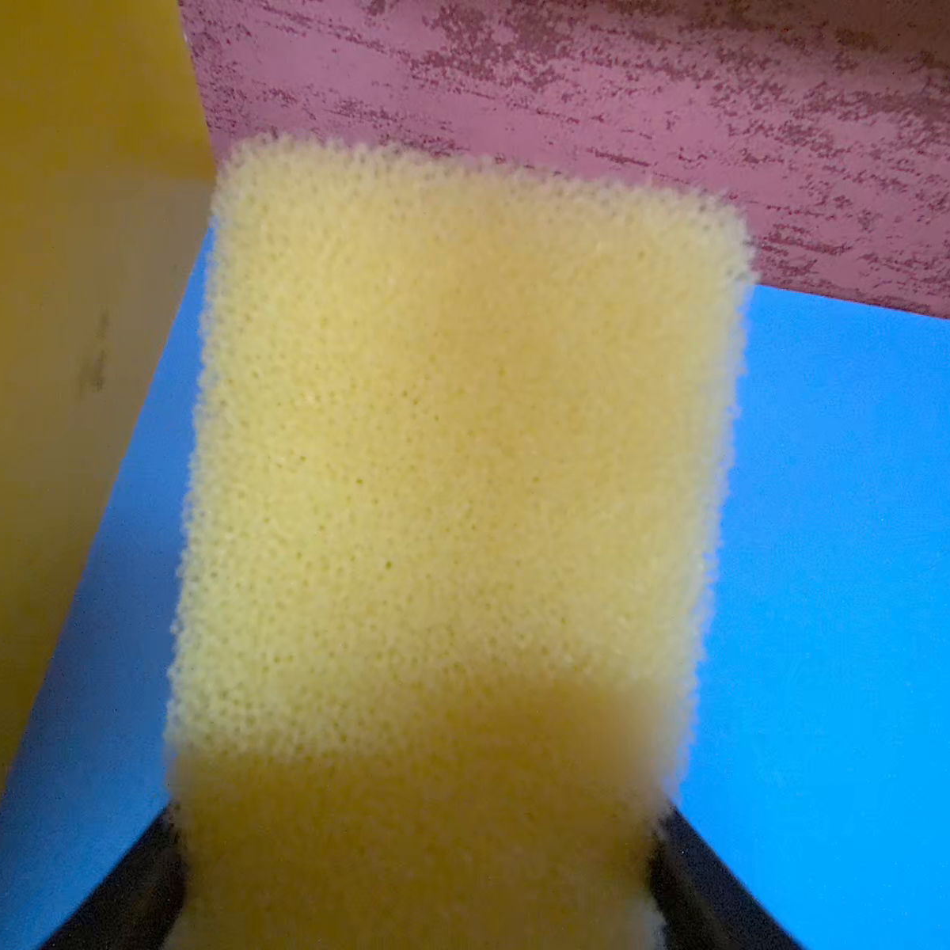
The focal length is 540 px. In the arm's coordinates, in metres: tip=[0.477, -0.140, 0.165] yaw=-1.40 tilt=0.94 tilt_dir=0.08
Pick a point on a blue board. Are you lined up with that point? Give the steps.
Blue board: pixel (938, 575)
Where the gripper would land if lowered straight down: (412, 772)
Offset right in the image ≈ 0.132 m
Offset up in the image ≈ 0.039 m
Image right, in the arm's axes = (cos(yaw), sin(yaw)) = (cos(-1.40), sin(-1.40)) = (0.170, -0.985)
Image up, in the arm's axes = (-sin(yaw), cos(yaw)) = (0.985, 0.170)
Move = offset right * image right + offset up * image up = 0.132 * (0.170, -0.985) + 0.039 * (0.985, 0.170) = (0.061, -0.123) m
Goal = tip + move = (0.477, -0.140) + (0.061, -0.123) = (0.538, -0.263) m
Length of the move = sqrt(0.061^2 + (-0.123)^2) = 0.137 m
Lined up (within 0.02 m)? 0.137 >= 0.02, so no
